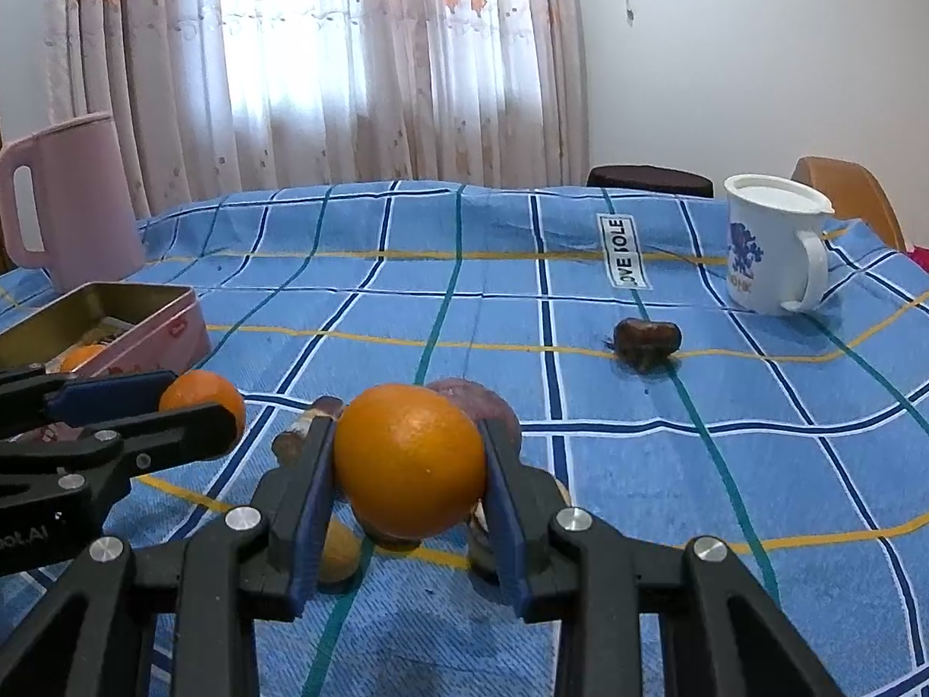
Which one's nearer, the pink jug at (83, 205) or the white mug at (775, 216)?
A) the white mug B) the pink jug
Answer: A
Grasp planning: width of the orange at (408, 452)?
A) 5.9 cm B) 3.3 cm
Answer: B
